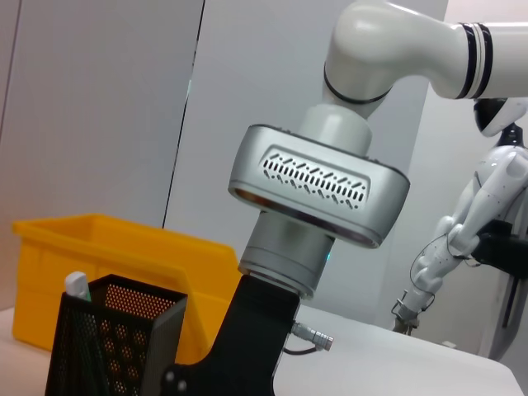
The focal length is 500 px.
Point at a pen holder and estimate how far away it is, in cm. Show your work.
Pixel: (111, 341)
Endpoints: (54, 330), (175, 352)
Apparent size = √((175 − 54)² + (352 − 330)²) = 123 px
Physical size ≈ 9.4 cm
Depth = focal length × physical size / apparent size = 500 × 9.4 / 123 = 38.2 cm
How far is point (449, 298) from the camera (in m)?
2.504
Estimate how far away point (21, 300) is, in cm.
50.2
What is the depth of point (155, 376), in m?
0.377
